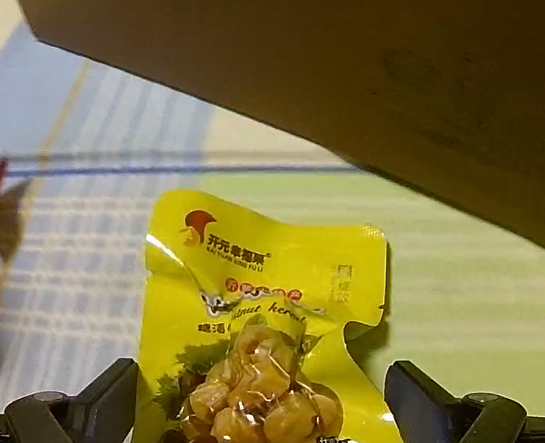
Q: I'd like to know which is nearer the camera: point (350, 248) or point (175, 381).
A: Point (175, 381)
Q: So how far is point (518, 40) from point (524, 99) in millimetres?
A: 20 millimetres
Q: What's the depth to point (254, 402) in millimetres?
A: 129 millimetres
